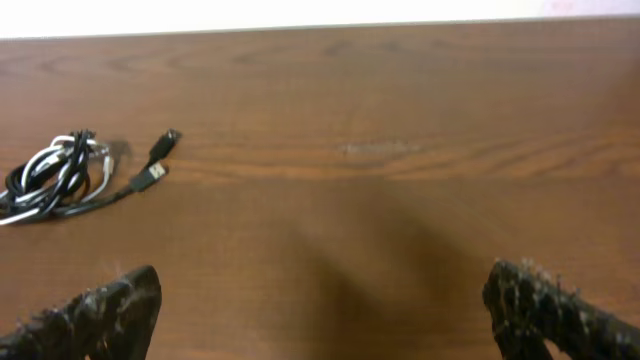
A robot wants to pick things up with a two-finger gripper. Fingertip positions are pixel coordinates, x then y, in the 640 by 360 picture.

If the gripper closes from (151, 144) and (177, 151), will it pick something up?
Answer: Yes

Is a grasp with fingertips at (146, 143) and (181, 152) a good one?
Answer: Yes

